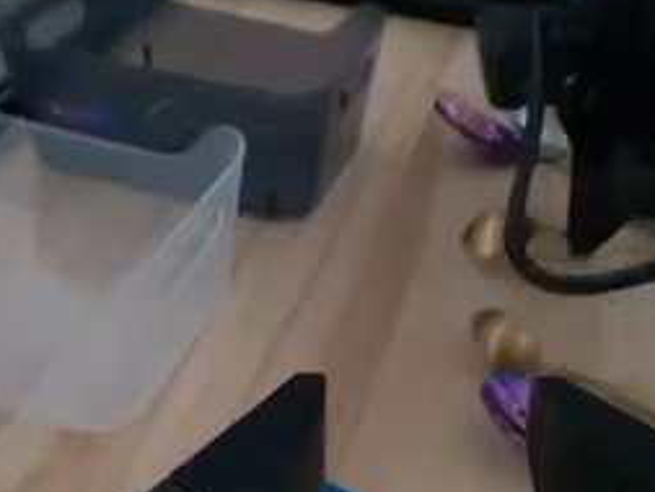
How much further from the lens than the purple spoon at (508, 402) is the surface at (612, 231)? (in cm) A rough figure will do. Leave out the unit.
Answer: 9
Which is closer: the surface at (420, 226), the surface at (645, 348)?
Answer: surface at (645, 348)
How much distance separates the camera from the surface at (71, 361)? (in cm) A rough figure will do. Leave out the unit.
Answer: 33
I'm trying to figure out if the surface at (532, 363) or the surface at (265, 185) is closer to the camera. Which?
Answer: surface at (532, 363)
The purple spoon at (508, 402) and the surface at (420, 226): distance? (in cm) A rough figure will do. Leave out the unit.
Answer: 16
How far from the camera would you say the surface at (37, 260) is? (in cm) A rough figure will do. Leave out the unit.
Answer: 44
